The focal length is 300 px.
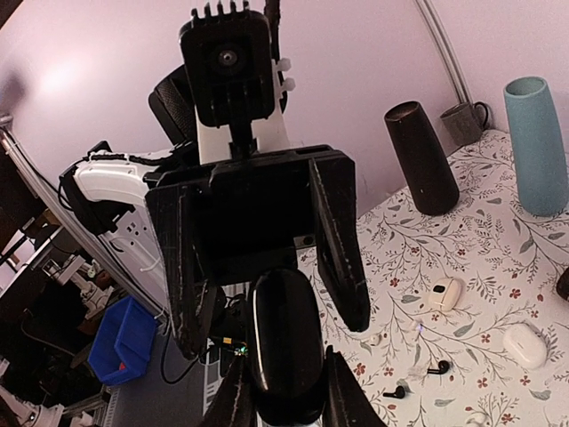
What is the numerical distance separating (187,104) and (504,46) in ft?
2.03

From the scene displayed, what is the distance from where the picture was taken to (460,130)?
64.9 cm

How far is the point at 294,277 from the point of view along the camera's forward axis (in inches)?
3.62

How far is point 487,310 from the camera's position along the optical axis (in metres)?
0.34

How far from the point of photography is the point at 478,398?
0.849ft

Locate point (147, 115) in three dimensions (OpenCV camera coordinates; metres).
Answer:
(-0.303, -0.211, 0.595)

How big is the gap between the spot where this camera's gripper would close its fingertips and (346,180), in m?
0.08

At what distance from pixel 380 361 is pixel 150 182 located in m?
0.38

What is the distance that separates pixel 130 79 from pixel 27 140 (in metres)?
0.33

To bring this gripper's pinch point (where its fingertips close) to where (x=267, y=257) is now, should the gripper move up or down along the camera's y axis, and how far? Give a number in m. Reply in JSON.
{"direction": "up", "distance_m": 0.027}

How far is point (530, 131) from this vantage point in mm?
313

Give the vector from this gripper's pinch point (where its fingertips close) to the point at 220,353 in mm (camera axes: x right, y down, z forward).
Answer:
(-135, 241, 480)

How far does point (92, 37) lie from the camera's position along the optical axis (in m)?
0.50

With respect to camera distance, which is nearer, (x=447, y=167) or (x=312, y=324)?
(x=312, y=324)

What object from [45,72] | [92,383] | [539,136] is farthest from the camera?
[92,383]

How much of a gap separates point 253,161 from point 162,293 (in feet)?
2.48

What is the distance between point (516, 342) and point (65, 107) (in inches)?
36.32

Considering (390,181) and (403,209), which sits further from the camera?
(390,181)

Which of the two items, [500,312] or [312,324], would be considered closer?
[312,324]

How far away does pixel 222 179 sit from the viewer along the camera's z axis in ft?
0.46

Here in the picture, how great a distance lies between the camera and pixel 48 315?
48.72 inches

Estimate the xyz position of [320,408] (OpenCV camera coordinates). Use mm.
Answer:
(10, 55, 72)

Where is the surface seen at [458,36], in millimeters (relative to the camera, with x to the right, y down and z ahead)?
(402, -409, 546)

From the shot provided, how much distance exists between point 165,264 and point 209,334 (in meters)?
0.48

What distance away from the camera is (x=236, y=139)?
14.9 centimetres

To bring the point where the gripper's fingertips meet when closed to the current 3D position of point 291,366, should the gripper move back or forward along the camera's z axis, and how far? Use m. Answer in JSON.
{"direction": "back", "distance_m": 0.019}

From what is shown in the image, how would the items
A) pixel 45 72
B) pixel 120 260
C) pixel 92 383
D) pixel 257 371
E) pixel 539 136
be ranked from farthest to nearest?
pixel 92 383 > pixel 120 260 > pixel 45 72 > pixel 539 136 > pixel 257 371
